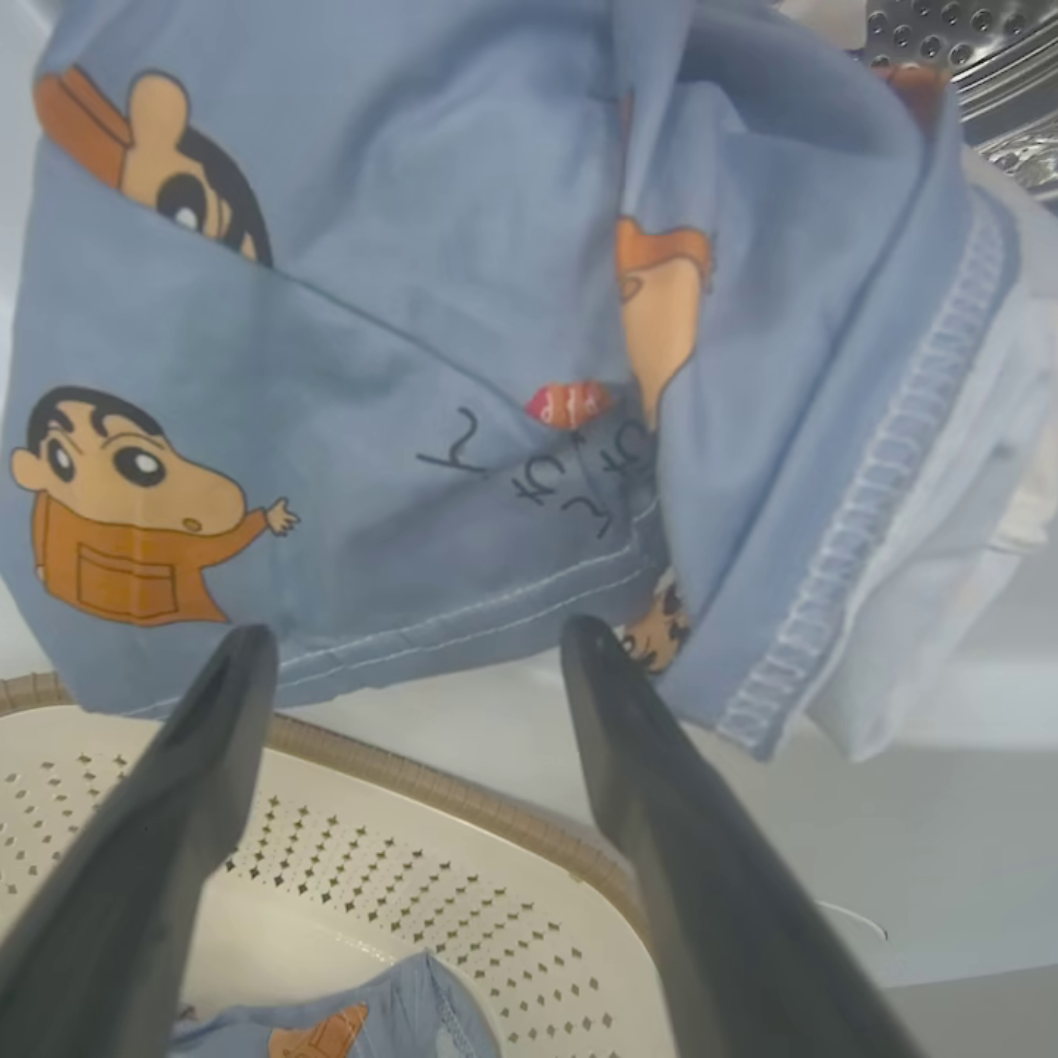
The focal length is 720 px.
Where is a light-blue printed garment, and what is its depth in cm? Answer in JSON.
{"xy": [519, 276], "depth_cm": 9.5}
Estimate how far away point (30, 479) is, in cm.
12.8
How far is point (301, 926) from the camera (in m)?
0.33
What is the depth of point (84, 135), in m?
0.10
